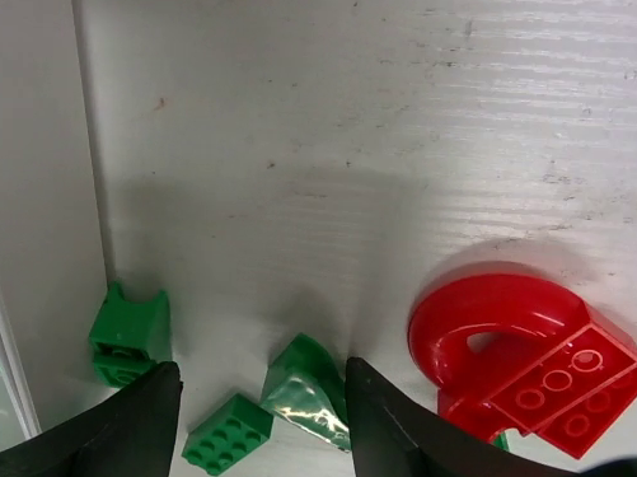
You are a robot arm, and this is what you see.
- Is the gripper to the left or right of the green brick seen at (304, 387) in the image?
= left
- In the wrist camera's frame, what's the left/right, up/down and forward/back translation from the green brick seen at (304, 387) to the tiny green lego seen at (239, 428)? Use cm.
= 1.9 to the left, then 1.7 down, then 2.6 forward
